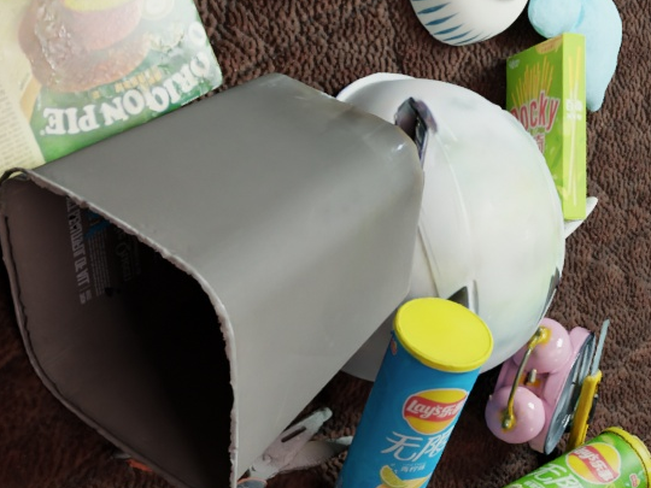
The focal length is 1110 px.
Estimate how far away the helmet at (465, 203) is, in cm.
87.7
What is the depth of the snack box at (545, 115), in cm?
95.5
